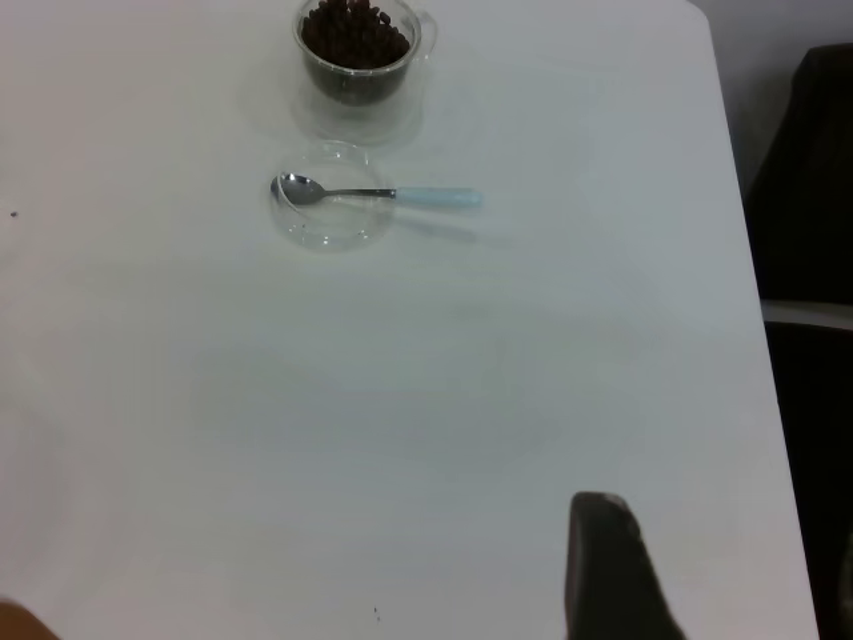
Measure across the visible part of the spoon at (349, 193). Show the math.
True size ≈ 14.7 cm
Opposite edges: (270, 187), (478, 205)
Apparent size = sqrt((478 - 270)^2 + (205 - 187)^2) = 209 px
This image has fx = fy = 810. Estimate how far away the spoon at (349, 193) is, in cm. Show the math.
Distance = focal length * true size / apparent size = 810 * 14.7 / 209 = 57.0 cm
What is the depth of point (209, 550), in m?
0.441
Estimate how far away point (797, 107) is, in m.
0.853
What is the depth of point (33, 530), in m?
0.436
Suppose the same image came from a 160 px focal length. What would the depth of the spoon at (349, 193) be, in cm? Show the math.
Distance = focal length * true size / apparent size = 160 * 14.7 / 209 = 11.3 cm
